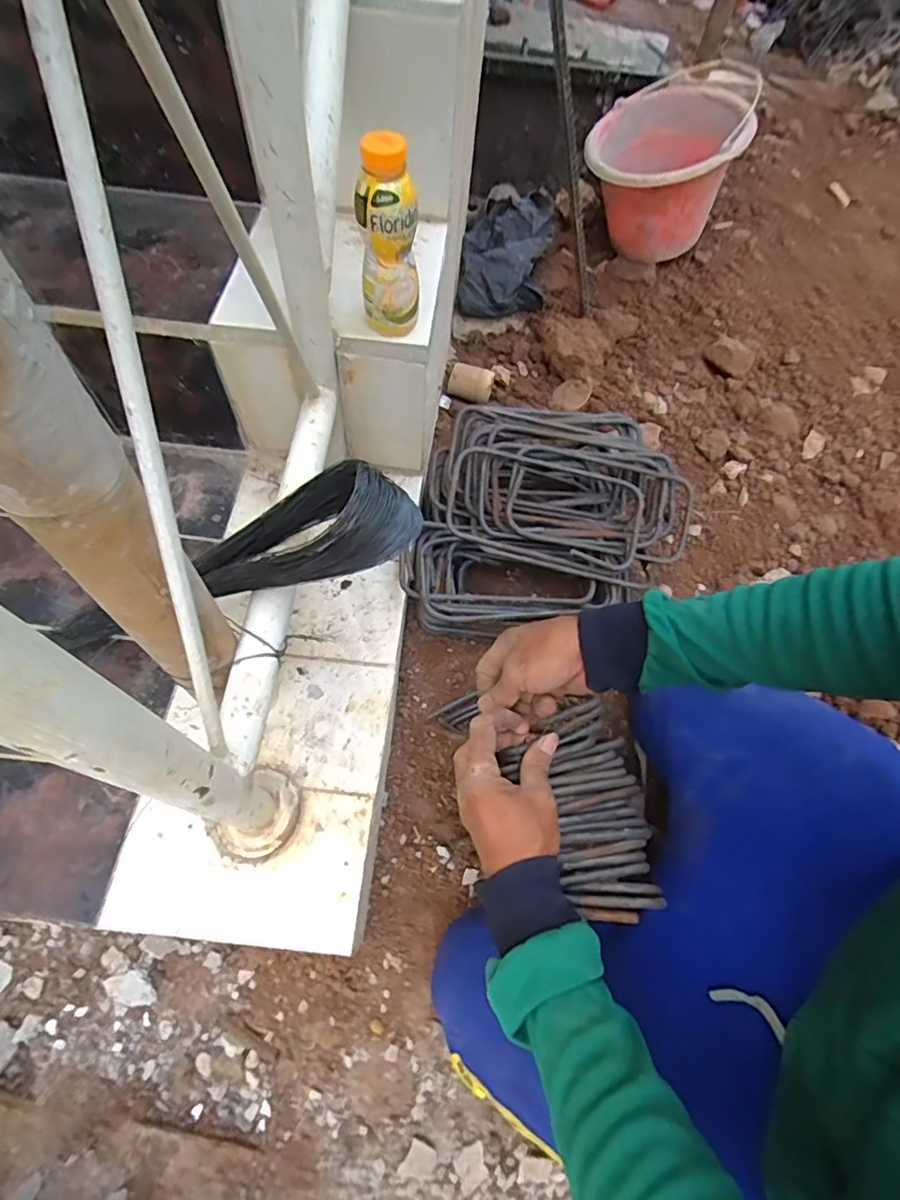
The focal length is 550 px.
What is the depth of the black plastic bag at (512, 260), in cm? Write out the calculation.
Edge pixels: (503, 184), (503, 318)
Physical span ≈ 27.0 cm
Span in the image = 318 - 184 = 134 px
Distance from the camera = focal length * physical span / span in the image = 550 * 27.0 / 134 = 110.8 cm
